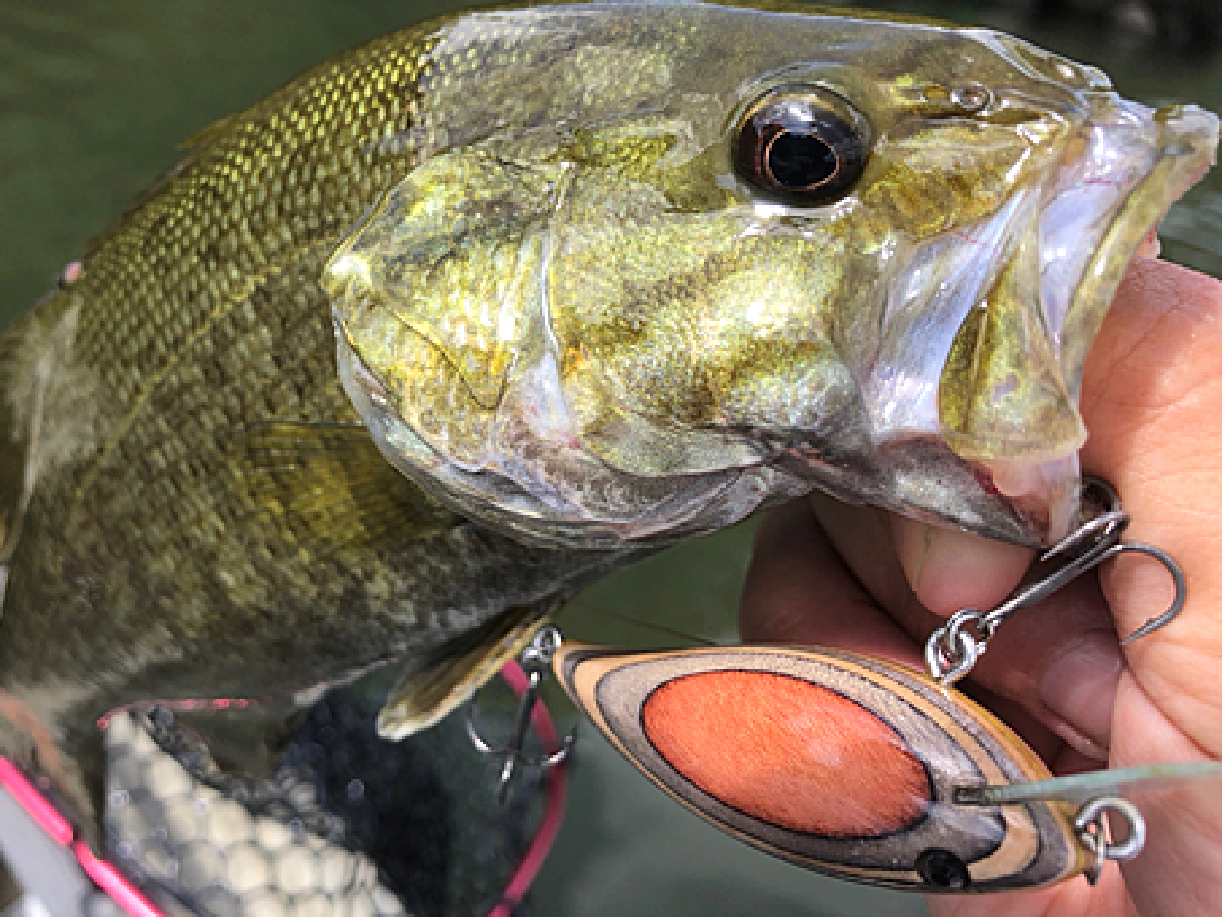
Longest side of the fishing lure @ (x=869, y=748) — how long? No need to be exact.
The estimate for the length of the fishing lure @ (x=869, y=748) is 7 centimeters.
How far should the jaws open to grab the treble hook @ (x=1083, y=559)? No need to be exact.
To grasp the treble hook @ (x=1083, y=559), the gripper must open about 1 centimeter.
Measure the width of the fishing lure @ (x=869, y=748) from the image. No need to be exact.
The fishing lure @ (x=869, y=748) is roughly 2 centimeters across.
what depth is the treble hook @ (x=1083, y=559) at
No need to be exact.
Seen from the camera, the treble hook @ (x=1083, y=559) lies at a depth of 12 centimeters.
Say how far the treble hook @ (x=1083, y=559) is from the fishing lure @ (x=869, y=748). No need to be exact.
From the treble hook @ (x=1083, y=559) to the fishing lure @ (x=869, y=748) it is 3 centimeters.
